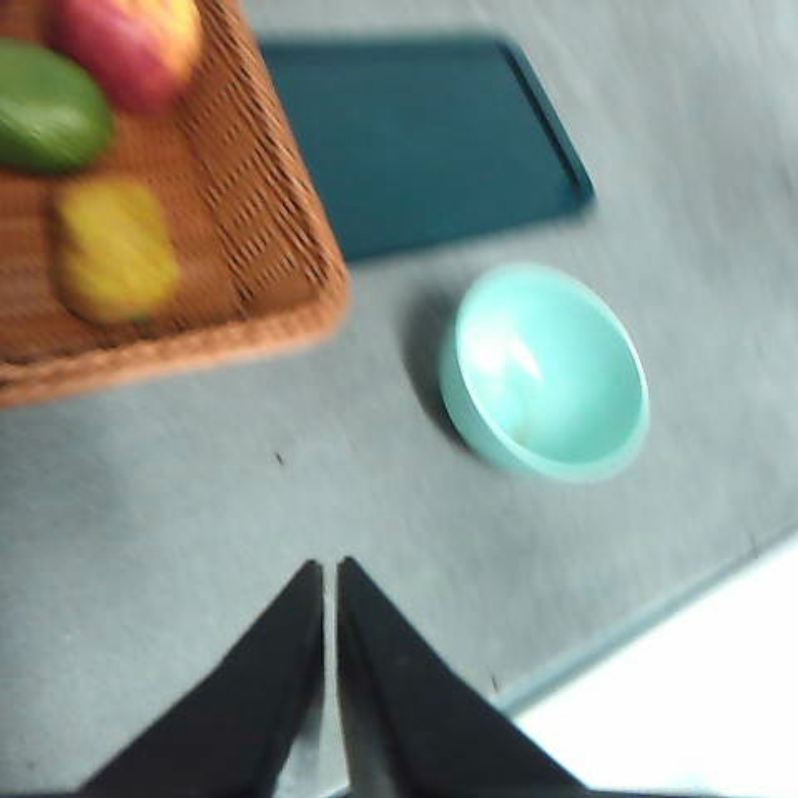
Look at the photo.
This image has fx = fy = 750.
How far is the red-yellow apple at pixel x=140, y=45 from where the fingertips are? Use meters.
About 0.323 meters.

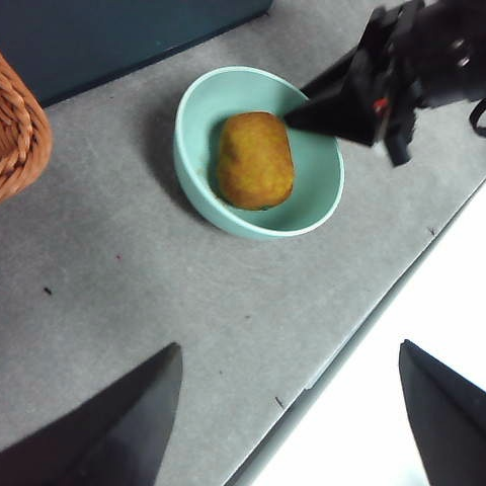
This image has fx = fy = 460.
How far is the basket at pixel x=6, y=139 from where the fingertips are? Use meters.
About 0.191 meters.

